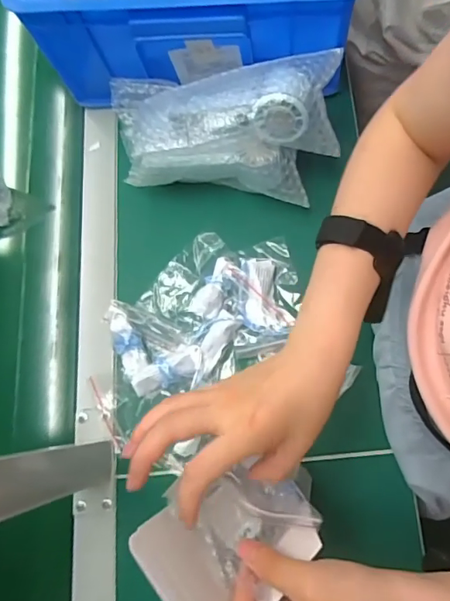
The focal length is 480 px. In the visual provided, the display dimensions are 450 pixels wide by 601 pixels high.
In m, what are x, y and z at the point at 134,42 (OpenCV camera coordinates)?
(-0.091, -0.266, 0.488)

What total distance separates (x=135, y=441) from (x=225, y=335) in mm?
209

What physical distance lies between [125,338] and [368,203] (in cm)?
29.4

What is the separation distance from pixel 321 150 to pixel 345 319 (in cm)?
24.4

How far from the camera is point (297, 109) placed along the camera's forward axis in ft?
1.487

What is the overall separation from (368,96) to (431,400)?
99.9 cm

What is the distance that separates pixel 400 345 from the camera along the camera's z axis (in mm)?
428

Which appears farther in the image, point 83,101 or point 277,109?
point 83,101

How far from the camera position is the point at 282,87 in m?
0.445

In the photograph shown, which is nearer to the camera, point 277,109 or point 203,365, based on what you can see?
point 277,109

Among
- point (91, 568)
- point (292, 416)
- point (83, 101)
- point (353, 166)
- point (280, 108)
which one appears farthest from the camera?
point (83, 101)

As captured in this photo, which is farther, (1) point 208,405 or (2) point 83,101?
(2) point 83,101

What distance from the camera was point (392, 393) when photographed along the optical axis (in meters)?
0.439

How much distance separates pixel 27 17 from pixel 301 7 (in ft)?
0.867

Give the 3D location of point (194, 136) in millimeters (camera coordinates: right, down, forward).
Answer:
(-27, -162, 466)

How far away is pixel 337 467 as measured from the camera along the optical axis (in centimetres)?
48.7

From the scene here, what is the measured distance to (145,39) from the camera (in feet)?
1.566

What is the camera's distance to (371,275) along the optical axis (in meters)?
0.335

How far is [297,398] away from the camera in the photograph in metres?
0.302

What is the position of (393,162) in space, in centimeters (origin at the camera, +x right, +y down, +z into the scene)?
(12.7, -10.4, 34.0)

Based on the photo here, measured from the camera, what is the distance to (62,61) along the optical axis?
21.01 inches

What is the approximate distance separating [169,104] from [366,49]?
0.758 metres

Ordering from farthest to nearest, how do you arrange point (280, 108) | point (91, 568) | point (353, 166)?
1. point (91, 568)
2. point (280, 108)
3. point (353, 166)
